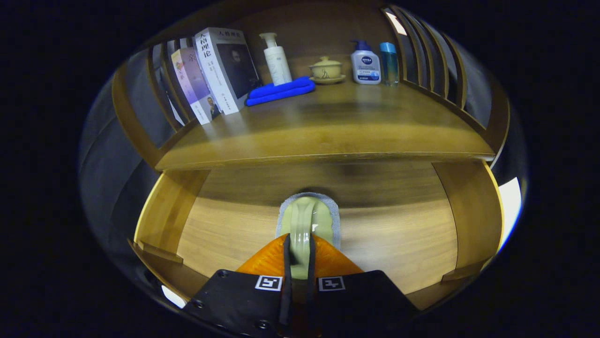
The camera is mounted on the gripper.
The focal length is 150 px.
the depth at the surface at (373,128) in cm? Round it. The depth is 13 centimeters.
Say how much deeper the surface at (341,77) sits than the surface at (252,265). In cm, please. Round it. Something like 19 centimeters.
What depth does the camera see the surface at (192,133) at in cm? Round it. About 24 centimeters.
